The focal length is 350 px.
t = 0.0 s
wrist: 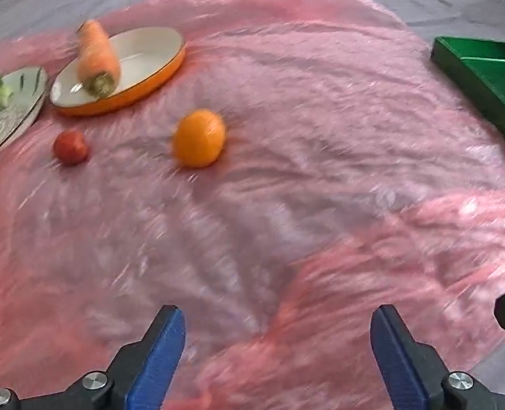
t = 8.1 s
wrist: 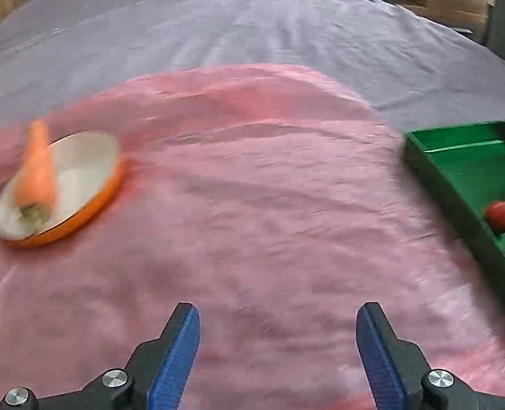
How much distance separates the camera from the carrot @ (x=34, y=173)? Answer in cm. It's 31.0 centimeters away.
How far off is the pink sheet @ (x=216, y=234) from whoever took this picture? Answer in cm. About 27.6 centimeters.
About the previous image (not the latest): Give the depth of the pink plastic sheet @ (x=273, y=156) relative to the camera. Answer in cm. Looks like 25.8 centimeters.
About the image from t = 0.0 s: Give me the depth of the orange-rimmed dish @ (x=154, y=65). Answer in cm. Roughly 35.6 centimeters from the viewpoint.
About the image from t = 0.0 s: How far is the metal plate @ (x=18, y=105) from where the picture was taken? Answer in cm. The metal plate @ (x=18, y=105) sits about 38.0 centimeters away.
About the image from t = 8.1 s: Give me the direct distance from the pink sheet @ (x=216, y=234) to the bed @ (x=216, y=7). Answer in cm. Best guess: 77.0 centimeters.
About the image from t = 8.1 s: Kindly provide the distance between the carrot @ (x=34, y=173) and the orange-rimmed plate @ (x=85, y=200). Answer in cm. They're about 6.7 centimeters apart.
